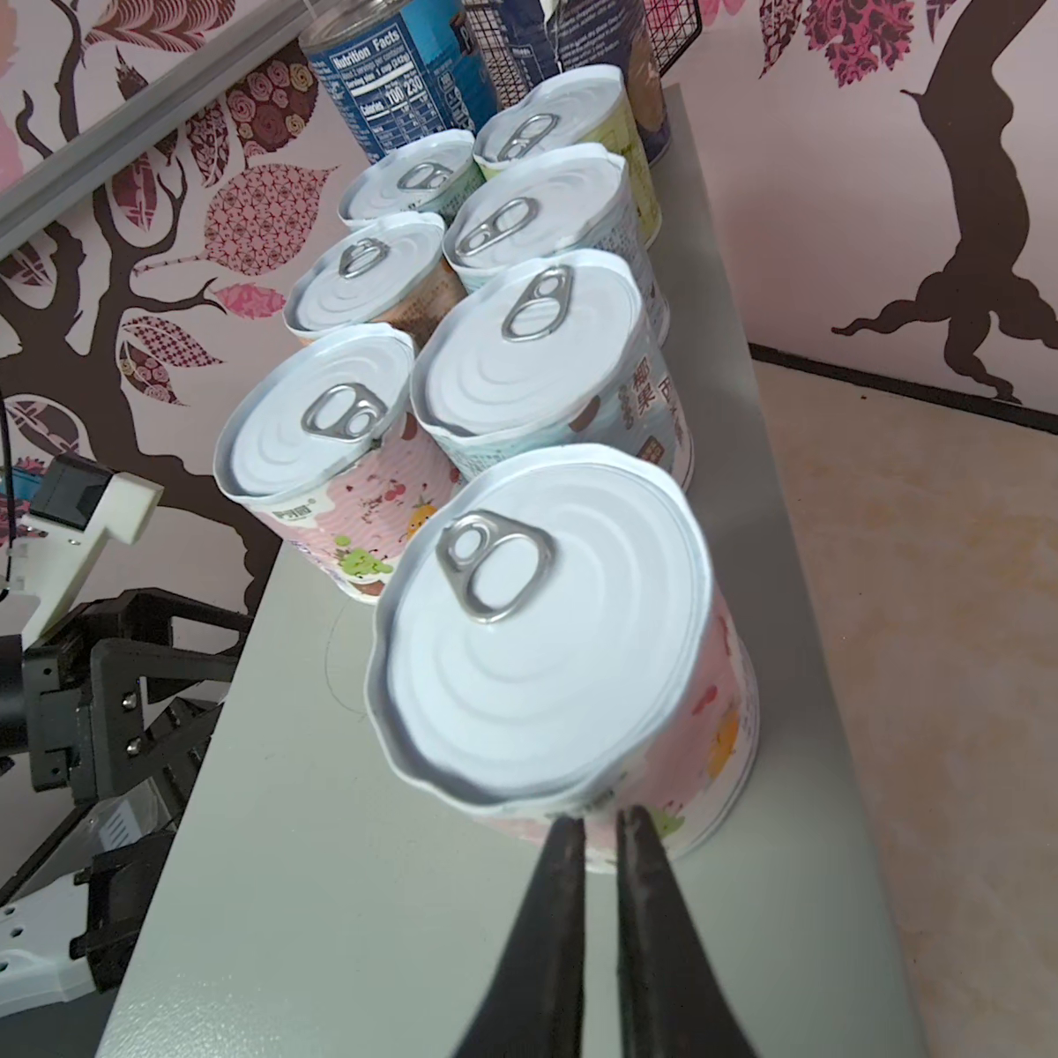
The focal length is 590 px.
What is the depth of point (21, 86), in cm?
48.9
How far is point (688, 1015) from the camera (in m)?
0.057
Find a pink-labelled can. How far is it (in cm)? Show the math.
Pixel: (553, 677)
Edge pixels: (505, 826), (659, 467)
Size in pixels = √((659 − 505)² + (826 − 467)²) = 391 px
Real size ≈ 6.9 cm
Distance from the camera = focal length × real size / size in pixels = 590 × 6.9 / 391 = 10.4 cm
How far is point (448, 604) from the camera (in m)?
0.127
